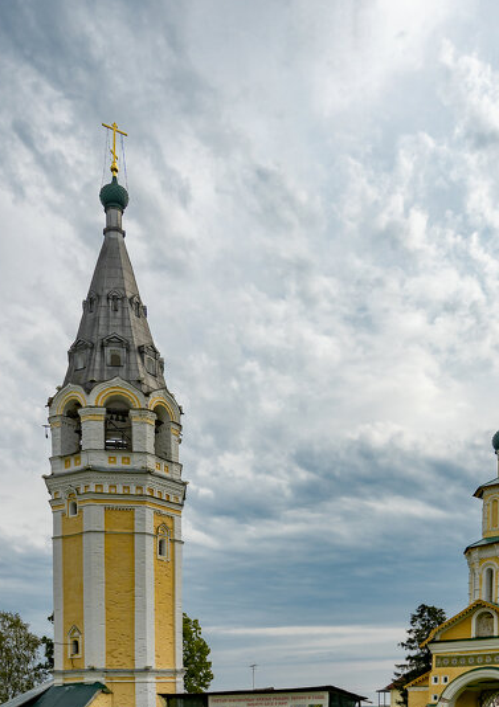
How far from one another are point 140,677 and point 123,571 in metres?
4.15

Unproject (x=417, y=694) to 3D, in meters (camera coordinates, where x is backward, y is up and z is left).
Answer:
(-32.57, -13.04, -6.43)

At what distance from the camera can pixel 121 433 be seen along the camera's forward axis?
3834cm

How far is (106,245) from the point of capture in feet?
135

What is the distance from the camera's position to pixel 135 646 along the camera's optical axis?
34499 millimetres

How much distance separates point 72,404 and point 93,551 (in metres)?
6.57

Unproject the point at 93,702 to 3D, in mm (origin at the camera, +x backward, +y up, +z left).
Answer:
(-32573, -13164, 5886)

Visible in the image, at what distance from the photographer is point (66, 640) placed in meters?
34.9

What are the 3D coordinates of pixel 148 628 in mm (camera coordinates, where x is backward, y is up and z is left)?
(-34764, -11087, 4053)

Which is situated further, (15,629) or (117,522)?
(15,629)

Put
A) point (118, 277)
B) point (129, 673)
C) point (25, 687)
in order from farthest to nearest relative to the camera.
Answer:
point (25, 687)
point (118, 277)
point (129, 673)

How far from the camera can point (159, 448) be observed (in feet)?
127

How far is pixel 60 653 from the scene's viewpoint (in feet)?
114

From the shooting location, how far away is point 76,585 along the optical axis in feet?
115

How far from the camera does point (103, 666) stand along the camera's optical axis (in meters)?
33.9

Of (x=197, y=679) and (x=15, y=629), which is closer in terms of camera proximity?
(x=197, y=679)

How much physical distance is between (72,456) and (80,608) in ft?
20.2

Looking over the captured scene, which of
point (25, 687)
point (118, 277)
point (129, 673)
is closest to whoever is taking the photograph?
point (129, 673)

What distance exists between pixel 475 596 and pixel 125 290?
807 inches

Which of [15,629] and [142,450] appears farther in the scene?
[15,629]

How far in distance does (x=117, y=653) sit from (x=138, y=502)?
234 inches

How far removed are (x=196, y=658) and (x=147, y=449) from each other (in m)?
13.2

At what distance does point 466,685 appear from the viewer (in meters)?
30.8
